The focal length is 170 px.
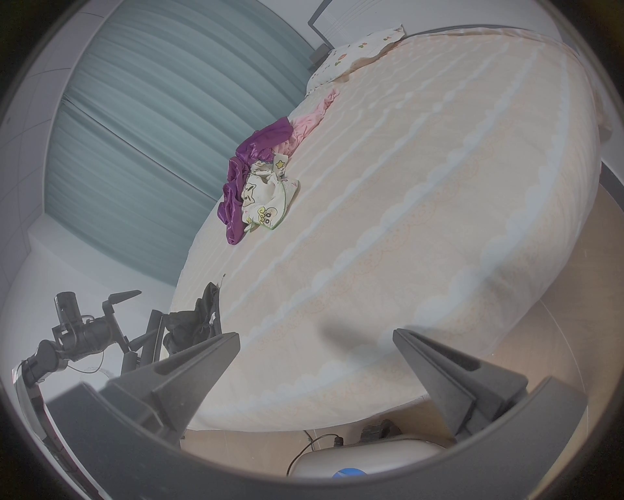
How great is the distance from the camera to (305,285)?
0.558 feet

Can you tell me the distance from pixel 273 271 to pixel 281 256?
23 mm

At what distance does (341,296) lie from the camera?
13.5 cm

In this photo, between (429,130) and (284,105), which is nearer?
(429,130)

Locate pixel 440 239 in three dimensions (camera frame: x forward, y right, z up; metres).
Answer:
(0.099, 0.089, 0.008)

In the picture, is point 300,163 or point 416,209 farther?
point 300,163

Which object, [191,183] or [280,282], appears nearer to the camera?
[280,282]

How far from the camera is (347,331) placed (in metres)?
0.118

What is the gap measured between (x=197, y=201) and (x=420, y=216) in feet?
6.413

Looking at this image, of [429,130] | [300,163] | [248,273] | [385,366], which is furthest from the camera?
[300,163]

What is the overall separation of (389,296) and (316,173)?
23.3cm

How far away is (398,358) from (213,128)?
5.929ft

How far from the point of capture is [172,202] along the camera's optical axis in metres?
1.416

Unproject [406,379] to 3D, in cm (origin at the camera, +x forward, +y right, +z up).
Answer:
(8.0, 5.9, -8.0)

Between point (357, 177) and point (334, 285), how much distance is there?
133mm

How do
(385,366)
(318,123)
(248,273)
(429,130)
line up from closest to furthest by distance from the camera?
(385,366) → (429,130) → (248,273) → (318,123)

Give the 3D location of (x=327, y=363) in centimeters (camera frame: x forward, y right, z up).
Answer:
(11.7, 1.3, -8.9)

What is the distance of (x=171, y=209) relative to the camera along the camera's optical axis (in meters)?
1.456

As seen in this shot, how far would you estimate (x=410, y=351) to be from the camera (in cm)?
6.8

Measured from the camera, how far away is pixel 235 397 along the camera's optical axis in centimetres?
16.3

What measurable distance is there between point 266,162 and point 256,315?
0.353m

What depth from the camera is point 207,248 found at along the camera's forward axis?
25.95 inches

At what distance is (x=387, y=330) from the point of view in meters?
0.101
